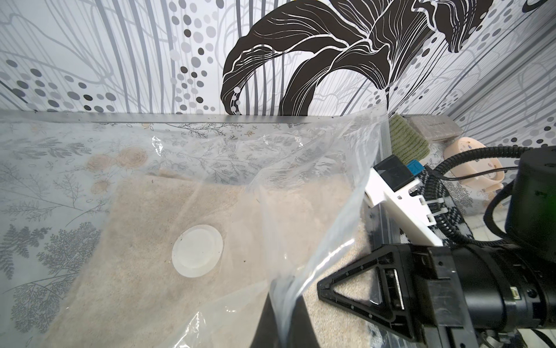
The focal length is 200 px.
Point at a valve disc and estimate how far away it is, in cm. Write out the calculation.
Location: (197, 251)
Opposite edges: (181, 234), (213, 267)
Size in the image = √((213 - 181)² + (267 - 234)²) = 46 px
Real size ≈ 6.0 cm
Depth = focal length × real size / size in the image = 200 × 6.0 / 46 = 26.1 cm
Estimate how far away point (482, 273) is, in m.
0.146
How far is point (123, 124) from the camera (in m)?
0.327
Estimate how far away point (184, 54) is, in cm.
30.5
